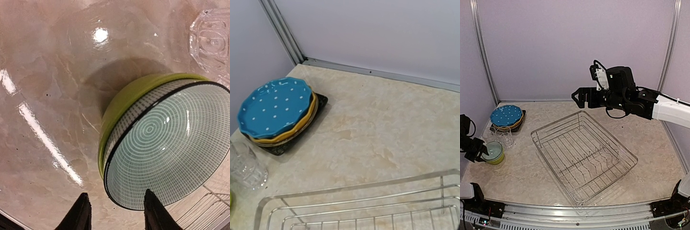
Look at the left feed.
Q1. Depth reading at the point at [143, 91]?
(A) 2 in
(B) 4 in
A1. (B)

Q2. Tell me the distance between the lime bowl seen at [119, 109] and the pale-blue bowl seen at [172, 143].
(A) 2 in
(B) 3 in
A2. (B)

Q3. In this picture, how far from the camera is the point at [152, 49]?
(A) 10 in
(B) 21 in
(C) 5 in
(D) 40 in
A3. (C)

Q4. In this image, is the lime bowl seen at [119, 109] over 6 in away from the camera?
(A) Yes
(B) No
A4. (B)

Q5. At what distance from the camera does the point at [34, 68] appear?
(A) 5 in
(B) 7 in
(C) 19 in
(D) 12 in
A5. (A)

